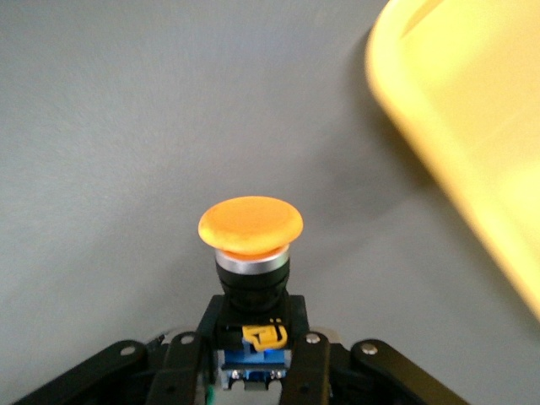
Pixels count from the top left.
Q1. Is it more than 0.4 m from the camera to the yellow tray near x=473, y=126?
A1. no

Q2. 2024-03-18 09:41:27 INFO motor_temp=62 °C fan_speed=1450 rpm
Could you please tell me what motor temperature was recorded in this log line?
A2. The motor temperature recorded was 62 °C.

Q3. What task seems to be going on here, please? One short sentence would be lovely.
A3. The gripper seems to be picking up or moving a push button, perhaps to or from a nearby container.

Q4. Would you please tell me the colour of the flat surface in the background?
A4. Plain grey

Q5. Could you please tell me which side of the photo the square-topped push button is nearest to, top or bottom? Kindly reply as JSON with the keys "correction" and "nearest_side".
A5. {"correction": "The push button's top is round, not square.", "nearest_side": "bottom"}

